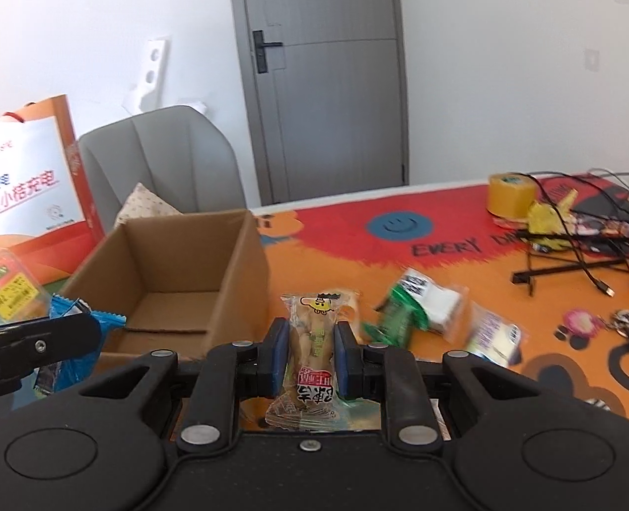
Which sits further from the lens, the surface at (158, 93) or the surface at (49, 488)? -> the surface at (158, 93)
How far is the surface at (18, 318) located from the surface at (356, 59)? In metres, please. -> 1.893 m
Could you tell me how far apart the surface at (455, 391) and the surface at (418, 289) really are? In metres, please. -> 0.268 m
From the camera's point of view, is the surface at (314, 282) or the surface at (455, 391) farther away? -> the surface at (314, 282)
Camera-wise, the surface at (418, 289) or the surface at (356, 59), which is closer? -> the surface at (418, 289)
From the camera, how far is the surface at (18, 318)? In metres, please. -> 0.321 m
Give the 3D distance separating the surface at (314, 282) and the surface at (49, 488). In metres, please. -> 0.388 m
